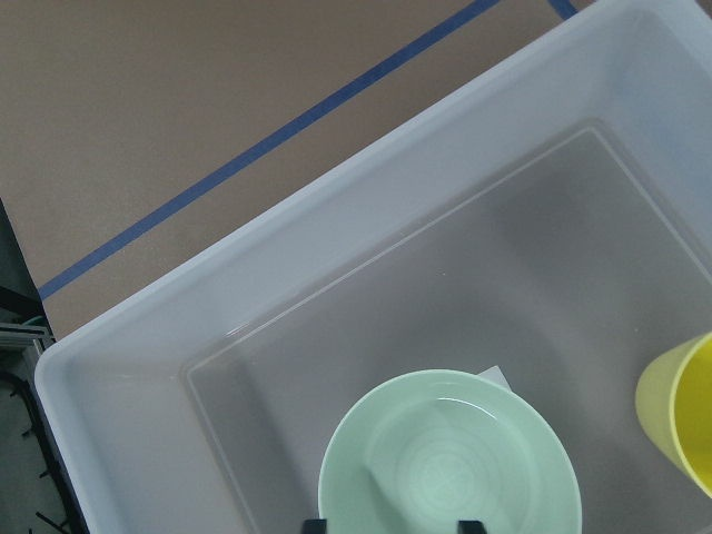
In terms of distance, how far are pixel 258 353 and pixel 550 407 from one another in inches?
6.67

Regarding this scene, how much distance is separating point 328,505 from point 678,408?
18.0 centimetres

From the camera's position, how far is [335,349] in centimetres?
30.7

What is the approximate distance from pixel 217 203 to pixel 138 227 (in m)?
0.059

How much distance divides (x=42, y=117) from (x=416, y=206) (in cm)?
29.6

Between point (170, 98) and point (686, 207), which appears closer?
point (686, 207)

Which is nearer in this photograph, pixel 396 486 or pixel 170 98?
pixel 396 486

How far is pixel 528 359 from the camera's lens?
283mm

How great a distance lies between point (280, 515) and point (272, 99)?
26.1 cm

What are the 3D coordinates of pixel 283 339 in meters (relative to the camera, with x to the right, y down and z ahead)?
(-0.045, 0.042, 0.314)

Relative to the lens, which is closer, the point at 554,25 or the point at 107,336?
the point at 107,336

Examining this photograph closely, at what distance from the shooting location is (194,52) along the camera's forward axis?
0.369 m

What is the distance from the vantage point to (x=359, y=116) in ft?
1.094

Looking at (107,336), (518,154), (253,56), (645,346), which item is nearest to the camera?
(107,336)

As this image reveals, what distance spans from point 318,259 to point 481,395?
0.114 m

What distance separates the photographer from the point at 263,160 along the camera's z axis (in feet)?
1.123

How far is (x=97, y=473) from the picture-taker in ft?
0.748

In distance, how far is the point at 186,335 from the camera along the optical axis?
29.0 cm

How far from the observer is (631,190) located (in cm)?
28.8

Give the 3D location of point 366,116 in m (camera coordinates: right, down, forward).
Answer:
(0.006, -0.099, 0.332)

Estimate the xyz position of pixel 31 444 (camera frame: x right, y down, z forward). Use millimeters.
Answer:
(-720, 386, 1141)

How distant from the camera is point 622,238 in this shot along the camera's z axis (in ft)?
0.933

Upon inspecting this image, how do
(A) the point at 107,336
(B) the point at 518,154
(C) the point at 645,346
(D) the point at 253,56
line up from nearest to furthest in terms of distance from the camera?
(A) the point at 107,336, (C) the point at 645,346, (B) the point at 518,154, (D) the point at 253,56
